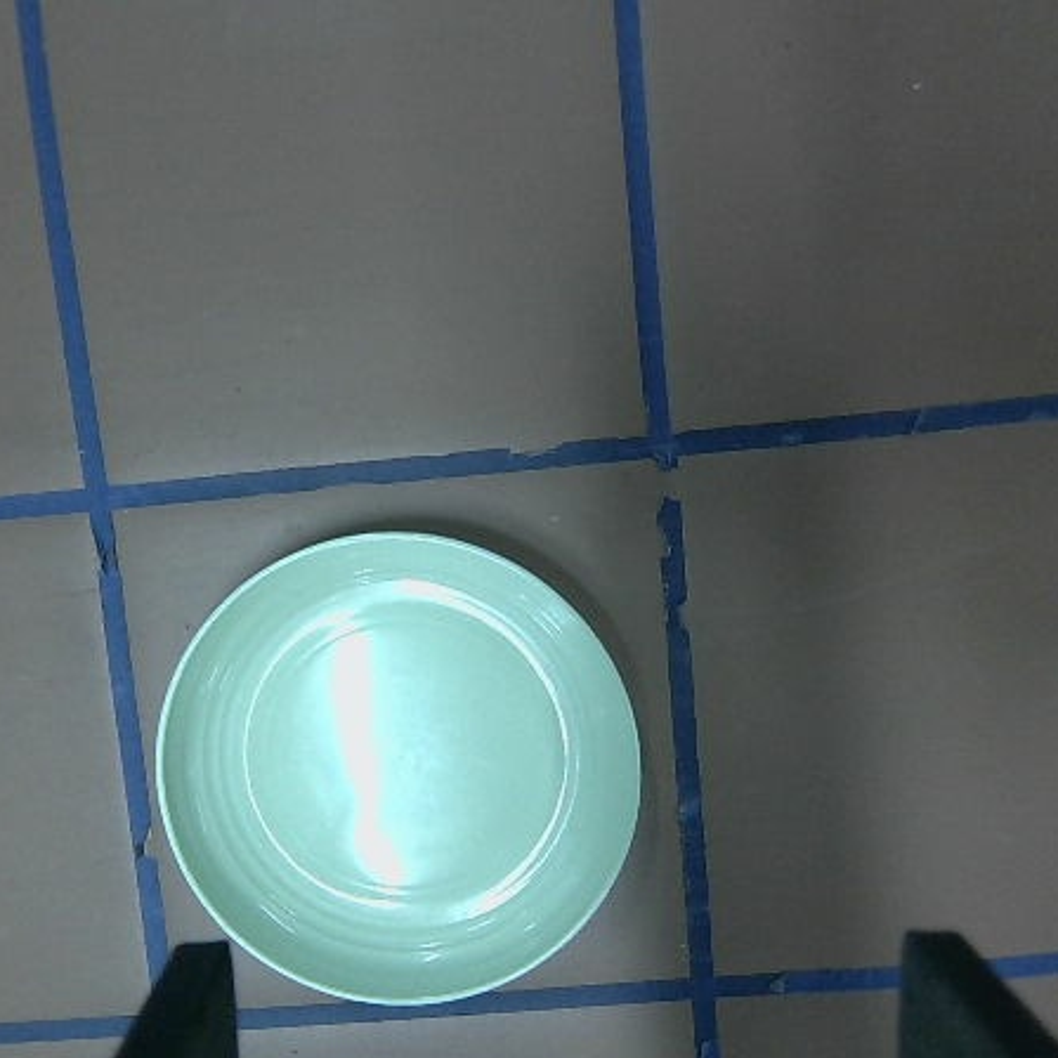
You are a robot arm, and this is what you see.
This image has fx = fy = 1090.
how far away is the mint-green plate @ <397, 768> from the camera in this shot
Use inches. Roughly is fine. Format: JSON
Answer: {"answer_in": 19}
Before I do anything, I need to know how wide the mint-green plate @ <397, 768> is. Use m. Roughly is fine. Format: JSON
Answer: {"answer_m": 0.21}
